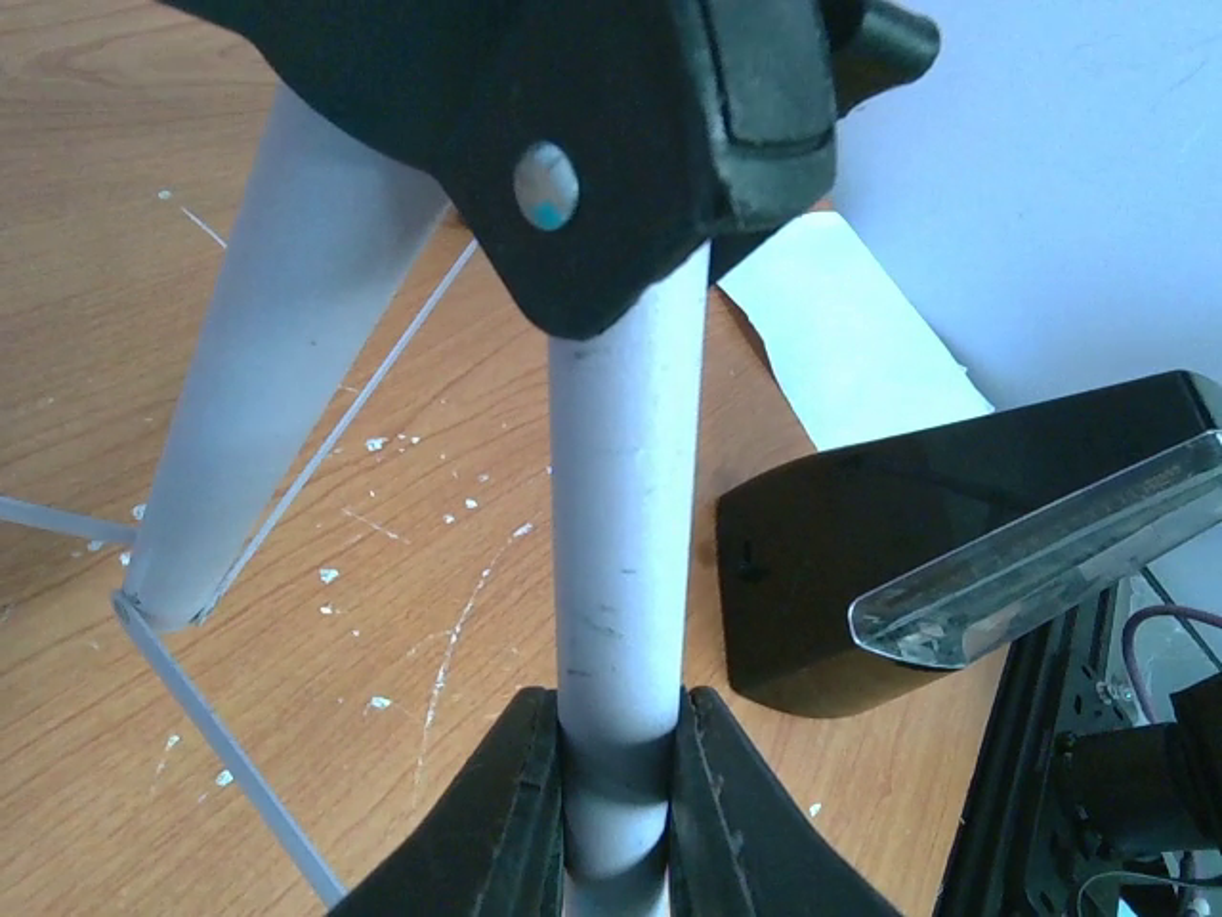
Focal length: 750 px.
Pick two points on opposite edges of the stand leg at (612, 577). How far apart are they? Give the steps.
True span ≈ 1.2 cm
Endpoints: (557, 574), (686, 582)
Span in the image = √((686 − 557)² + (582 − 574)²) = 129 px
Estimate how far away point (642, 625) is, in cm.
7.0
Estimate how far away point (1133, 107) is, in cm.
52.9
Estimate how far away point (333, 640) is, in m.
0.25
